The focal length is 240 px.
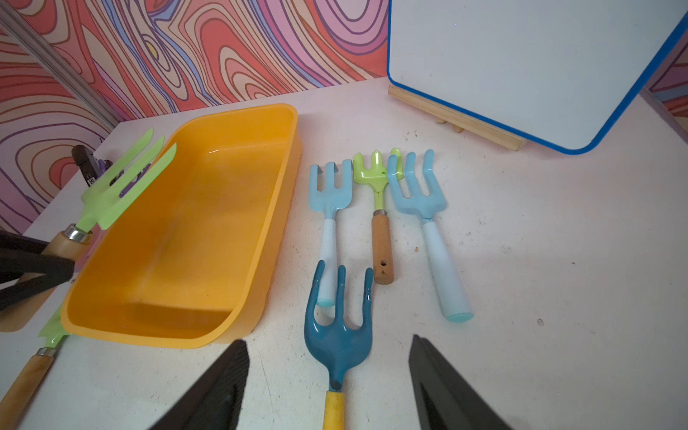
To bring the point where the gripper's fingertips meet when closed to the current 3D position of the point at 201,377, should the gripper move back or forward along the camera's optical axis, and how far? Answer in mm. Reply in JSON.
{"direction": "back", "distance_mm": 23}

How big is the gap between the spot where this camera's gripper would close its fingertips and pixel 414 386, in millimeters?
33

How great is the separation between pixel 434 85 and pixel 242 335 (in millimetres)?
402

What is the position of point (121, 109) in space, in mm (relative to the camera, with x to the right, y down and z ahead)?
(-626, -289, 713)

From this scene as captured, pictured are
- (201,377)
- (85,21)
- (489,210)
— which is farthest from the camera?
(85,21)

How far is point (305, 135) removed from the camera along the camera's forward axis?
0.47 meters

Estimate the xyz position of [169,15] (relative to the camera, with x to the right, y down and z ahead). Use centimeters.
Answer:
(-34.9, -39.7, 51.5)

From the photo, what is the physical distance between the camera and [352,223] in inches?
13.22

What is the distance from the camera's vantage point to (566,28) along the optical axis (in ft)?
0.72

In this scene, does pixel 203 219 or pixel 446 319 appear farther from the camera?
pixel 203 219

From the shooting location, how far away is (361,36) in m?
0.49

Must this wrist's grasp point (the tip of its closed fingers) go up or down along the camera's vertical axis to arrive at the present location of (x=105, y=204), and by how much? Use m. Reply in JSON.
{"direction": "up", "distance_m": 0.059}

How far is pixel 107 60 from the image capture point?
0.61 m

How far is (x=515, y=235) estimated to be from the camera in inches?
10.89

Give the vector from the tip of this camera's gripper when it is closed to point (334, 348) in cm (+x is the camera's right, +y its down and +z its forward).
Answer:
(0.1, 7.6, 14.9)

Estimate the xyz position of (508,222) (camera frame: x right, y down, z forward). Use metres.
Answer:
(0.210, 0.009, 0.287)

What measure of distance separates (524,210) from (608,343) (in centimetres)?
13.5

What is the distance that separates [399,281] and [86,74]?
36.29 inches

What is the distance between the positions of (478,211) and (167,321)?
421mm

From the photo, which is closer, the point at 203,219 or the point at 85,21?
the point at 203,219

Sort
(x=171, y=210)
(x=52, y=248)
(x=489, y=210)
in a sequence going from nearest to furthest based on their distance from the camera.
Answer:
(x=52, y=248)
(x=489, y=210)
(x=171, y=210)

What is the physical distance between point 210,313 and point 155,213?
204 millimetres

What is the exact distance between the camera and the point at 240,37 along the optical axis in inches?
20.76

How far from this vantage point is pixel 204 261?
355 mm

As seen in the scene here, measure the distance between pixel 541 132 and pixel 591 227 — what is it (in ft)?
0.36

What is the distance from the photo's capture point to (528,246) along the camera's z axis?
0.877ft

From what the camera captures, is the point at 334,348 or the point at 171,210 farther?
the point at 171,210
